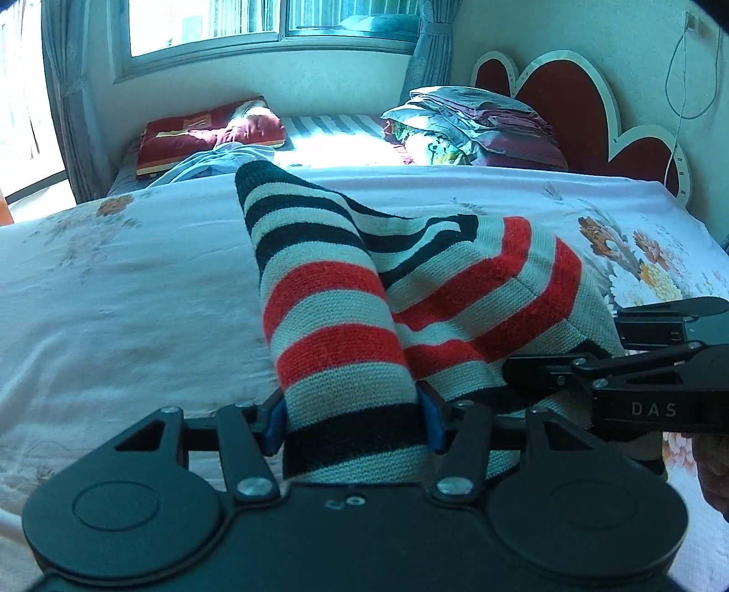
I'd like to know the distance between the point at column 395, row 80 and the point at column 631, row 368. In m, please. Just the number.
2.019

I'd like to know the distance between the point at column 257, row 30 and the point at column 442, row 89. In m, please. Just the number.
1.054

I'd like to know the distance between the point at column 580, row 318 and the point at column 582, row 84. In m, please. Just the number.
1.573

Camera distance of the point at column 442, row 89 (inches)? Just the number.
45.7

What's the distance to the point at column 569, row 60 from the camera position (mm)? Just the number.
999

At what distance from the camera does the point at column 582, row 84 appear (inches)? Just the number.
39.4

